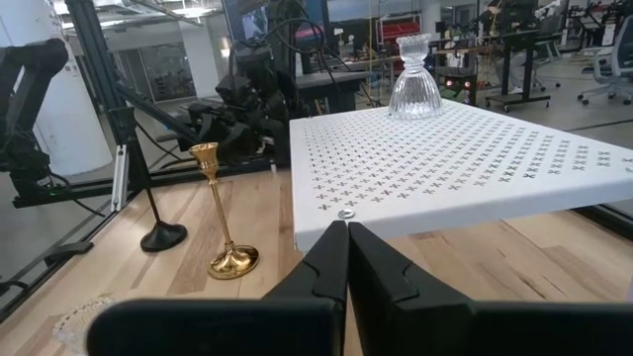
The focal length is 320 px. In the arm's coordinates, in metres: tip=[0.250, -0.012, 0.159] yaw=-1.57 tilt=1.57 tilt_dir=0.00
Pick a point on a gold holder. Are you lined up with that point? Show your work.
Gold holder: at (235, 261)
Going straight down, the gripper lands: below the picture
Gap right in the picture ≈ -0.140 m
Gap up in the picture ≈ 0.253 m
Picture right, in the arm's axes = (cos(yaw), sin(yaw)) = (cos(-1.57), sin(-1.57)) = (0.001, -1.000)
Picture up, in the arm's axes = (-sin(yaw), cos(yaw)) = (1.000, 0.001)
Move = gap right · picture right + gap up · picture up = -0.140 · (0.001, -1.000) + 0.253 · (1.000, 0.001) = (0.253, 0.140) m
New position = tip + move = (0.250, -0.012) + (0.253, 0.140) = (0.503, 0.128) m
Distance to move = √(0.253² + 0.140²) = 0.289 m
Lined up (within 0.02 m)? 0.289 ≥ 0.02, so no
